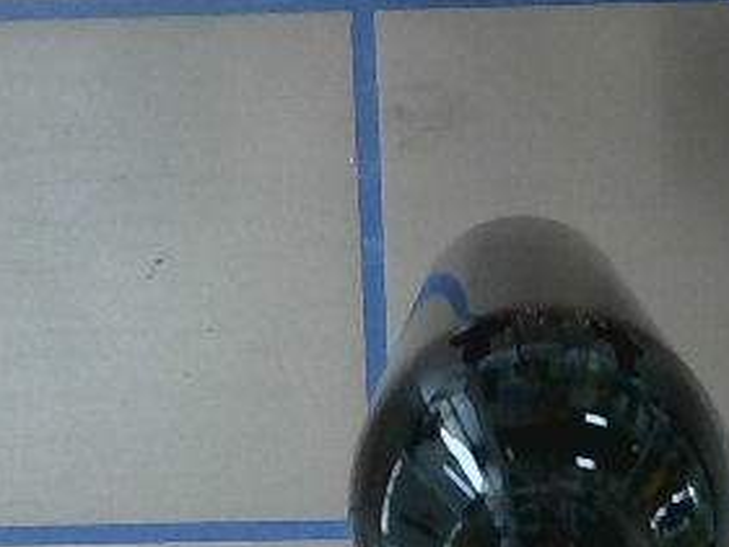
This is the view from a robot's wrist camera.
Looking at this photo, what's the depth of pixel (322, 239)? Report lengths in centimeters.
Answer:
51.9 cm
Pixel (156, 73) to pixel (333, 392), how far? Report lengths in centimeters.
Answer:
15.7 cm
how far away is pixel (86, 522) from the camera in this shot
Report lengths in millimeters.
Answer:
568 mm
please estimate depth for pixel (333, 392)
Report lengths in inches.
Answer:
21.2 in
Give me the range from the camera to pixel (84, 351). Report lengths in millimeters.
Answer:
545 mm
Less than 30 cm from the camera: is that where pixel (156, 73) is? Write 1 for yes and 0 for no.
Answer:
0
